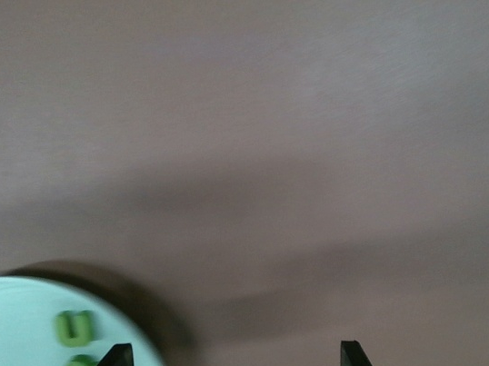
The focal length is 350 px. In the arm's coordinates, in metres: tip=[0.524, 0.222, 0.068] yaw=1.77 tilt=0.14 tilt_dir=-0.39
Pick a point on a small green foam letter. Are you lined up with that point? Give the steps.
Small green foam letter: at (74, 329)
Spot straight below the gripper: (252, 283)
Gap right in the picture ~ -0.122 m
Gap up in the picture ~ -0.032 m
Picture right, in the arm's axes = (cos(yaw), sin(yaw)) = (cos(1.77), sin(1.77)) = (-0.198, 0.980)
Picture up, in the arm's axes = (-sin(yaw), cos(yaw)) = (-0.980, -0.198)
Move = gap right * picture right + gap up * picture up = -0.122 * (-0.198, 0.980) + (-0.032) * (-0.980, -0.198) = (0.056, -0.113) m
Target = tip + move = (0.524, 0.222) + (0.056, -0.113) = (0.580, 0.109) m
Distance to move = sqrt(0.056**2 + (-0.113)**2) = 0.126 m
Lined up (within 0.02 m)? 0.126 >= 0.02, so no
